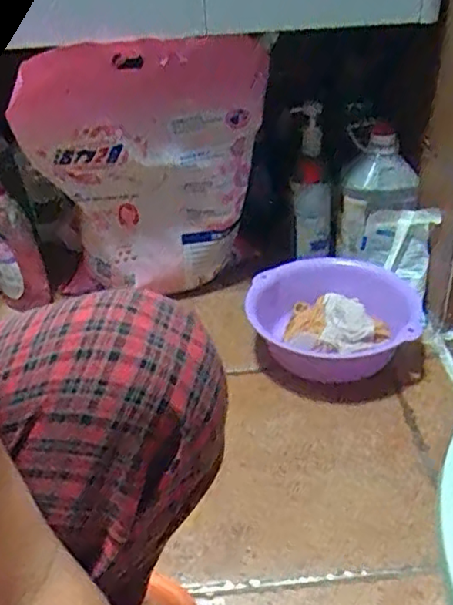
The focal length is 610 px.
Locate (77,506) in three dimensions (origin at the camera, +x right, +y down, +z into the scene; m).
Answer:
(-0.073, 0.100, 0.299)

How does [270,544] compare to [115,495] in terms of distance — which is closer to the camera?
[115,495]

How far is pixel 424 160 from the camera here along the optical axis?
0.987 meters

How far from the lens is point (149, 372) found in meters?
0.289

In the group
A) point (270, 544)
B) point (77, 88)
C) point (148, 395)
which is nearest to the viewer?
point (148, 395)

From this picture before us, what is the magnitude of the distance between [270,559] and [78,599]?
386mm

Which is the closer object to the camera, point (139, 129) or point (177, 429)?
point (177, 429)

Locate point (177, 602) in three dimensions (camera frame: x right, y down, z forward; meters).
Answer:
(-0.046, 0.282, 0.569)

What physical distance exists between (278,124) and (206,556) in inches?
29.47

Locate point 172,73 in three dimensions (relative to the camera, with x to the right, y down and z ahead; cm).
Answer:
(-7.5, -31.5, 84.3)

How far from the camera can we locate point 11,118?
2.654 ft

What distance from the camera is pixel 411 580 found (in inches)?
23.60

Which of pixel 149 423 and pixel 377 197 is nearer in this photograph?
pixel 149 423

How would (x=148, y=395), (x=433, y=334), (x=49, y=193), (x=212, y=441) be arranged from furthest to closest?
(x=49, y=193)
(x=433, y=334)
(x=212, y=441)
(x=148, y=395)

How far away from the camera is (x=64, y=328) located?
1.003 ft

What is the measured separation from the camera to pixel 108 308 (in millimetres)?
307

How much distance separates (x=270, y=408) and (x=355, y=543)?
22.0cm

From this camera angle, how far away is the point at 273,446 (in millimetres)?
759

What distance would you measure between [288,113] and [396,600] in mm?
780

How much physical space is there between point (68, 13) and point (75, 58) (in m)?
0.085

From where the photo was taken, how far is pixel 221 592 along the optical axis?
60.9 centimetres

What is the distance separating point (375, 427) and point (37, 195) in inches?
30.64

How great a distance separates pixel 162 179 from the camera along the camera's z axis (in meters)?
0.946
